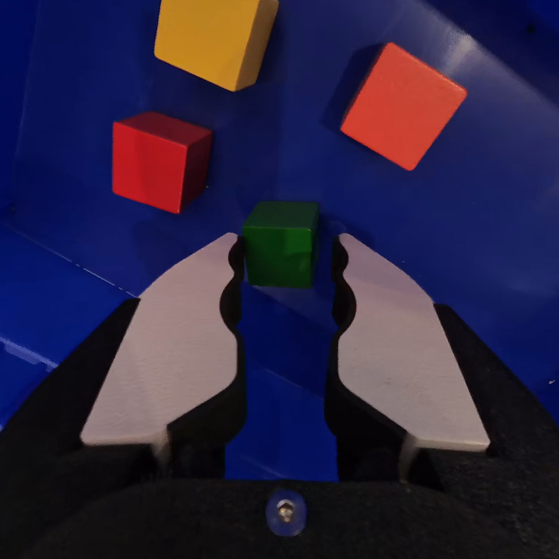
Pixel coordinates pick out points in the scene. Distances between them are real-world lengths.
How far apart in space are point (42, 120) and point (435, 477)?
0.176 m

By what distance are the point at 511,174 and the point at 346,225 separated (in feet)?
0.201

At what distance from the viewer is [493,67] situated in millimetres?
107

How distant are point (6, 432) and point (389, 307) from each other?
0.269 ft

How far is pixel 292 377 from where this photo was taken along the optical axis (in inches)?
7.93

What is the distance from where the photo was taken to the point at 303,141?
13.1 centimetres

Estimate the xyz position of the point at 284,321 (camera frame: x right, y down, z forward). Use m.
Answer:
(0.003, 0.020, 0.181)

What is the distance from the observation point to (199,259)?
11.0 cm

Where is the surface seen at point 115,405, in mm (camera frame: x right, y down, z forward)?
(-31, 23, 70)

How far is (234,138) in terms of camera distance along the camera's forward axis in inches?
5.31

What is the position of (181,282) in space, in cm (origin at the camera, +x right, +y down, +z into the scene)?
(-2.7, 0.0, 10.1)

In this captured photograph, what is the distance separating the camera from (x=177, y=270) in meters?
0.106

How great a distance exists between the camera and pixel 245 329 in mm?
188

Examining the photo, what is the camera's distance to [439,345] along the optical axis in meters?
0.082

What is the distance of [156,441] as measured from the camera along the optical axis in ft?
0.210

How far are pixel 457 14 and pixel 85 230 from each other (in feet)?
0.557

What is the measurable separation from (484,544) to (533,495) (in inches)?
0.59
